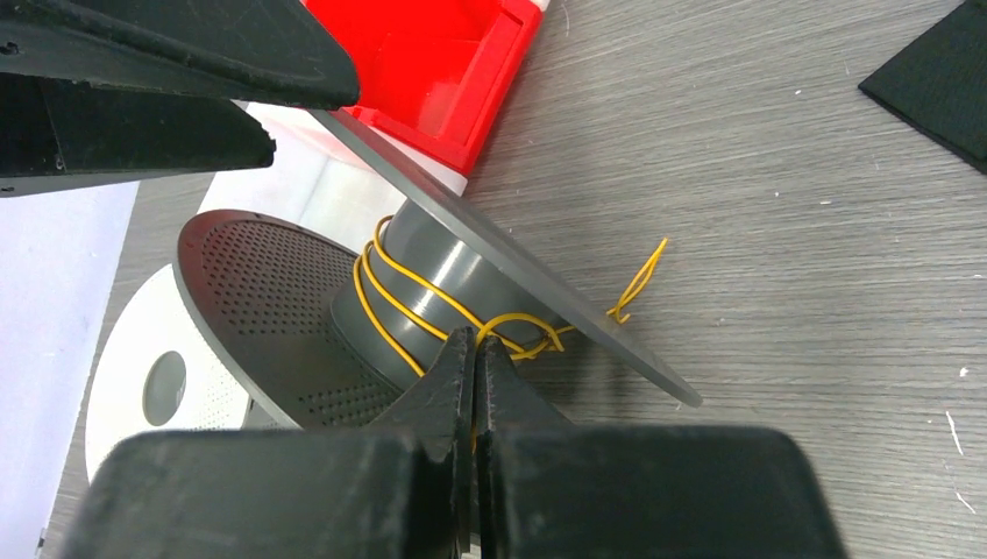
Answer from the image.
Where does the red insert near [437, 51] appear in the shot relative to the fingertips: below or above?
Above

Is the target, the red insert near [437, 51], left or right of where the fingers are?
Left

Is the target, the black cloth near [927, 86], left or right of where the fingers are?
Right

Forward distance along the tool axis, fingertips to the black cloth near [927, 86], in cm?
13.7 cm

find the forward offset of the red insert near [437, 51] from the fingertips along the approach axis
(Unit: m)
0.322 m

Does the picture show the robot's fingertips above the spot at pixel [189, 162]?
No

